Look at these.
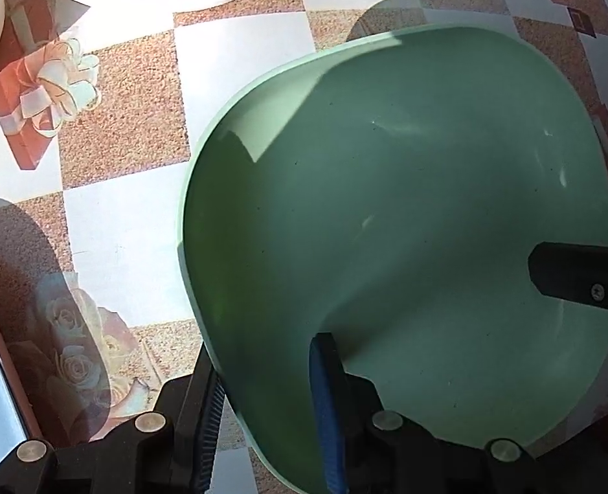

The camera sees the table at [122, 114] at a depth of 16.7 centimeters.
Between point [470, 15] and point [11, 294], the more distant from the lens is point [470, 15].
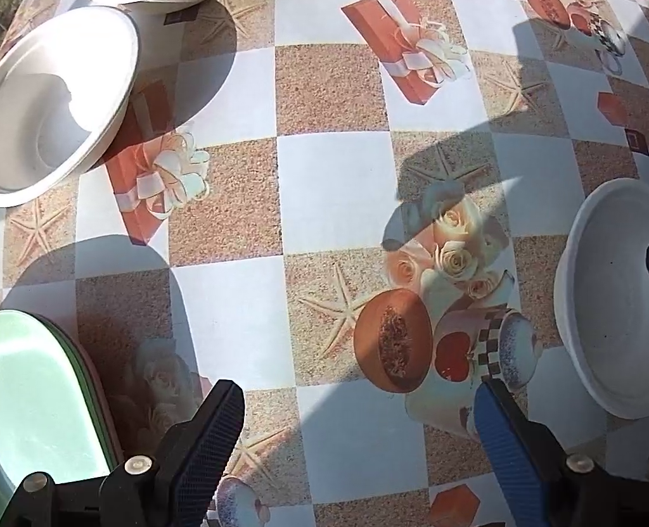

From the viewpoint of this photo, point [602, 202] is 18.9 centimeters away.
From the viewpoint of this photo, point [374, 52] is 24.9 centimeters away.
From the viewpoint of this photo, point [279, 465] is 20.6 centimeters away.
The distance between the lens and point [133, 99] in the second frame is 23.9 centimeters.
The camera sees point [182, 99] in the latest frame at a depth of 23.9 centimeters.
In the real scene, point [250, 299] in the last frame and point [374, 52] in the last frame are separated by 18.9 centimeters, point to point.
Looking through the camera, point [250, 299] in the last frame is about 22.1 centimeters away.
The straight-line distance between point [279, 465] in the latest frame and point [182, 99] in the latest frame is 24.2 centimeters.
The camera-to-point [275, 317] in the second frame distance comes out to 21.9 centimeters.
